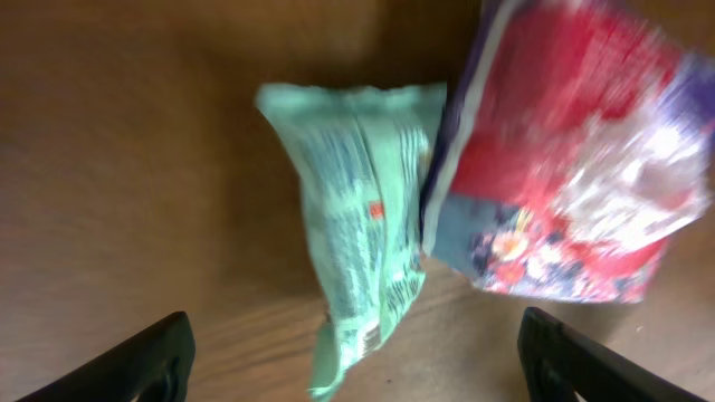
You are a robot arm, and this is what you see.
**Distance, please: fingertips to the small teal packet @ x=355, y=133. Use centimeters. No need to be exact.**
6 cm

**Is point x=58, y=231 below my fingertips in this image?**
no

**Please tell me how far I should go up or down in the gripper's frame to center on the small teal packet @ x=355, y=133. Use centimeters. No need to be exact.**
4 cm up

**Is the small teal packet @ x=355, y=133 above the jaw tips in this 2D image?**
yes

